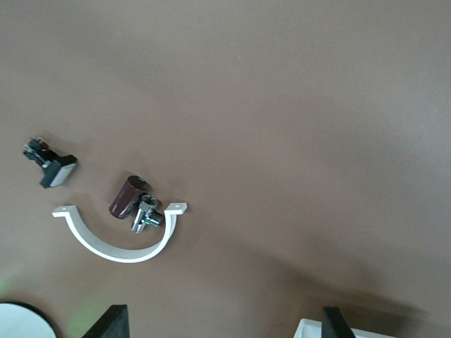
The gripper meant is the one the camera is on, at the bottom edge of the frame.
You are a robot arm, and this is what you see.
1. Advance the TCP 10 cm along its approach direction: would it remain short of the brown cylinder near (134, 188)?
yes
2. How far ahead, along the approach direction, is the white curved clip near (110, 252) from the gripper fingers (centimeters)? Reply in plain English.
To be level with the white curved clip near (110, 252), the gripper must still advance 34.4 cm.
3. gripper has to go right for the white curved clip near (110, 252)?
no
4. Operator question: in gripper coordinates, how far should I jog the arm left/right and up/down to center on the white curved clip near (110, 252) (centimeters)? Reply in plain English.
In the gripper frame, pointing the fingers straight at the white curved clip near (110, 252) calls for a shift of 20.2 cm left and 4.9 cm down.
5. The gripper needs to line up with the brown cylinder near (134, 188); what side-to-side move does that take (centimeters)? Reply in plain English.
Lining my fingers up with the brown cylinder near (134, 188) takes a sideways move of 14.0 cm left.
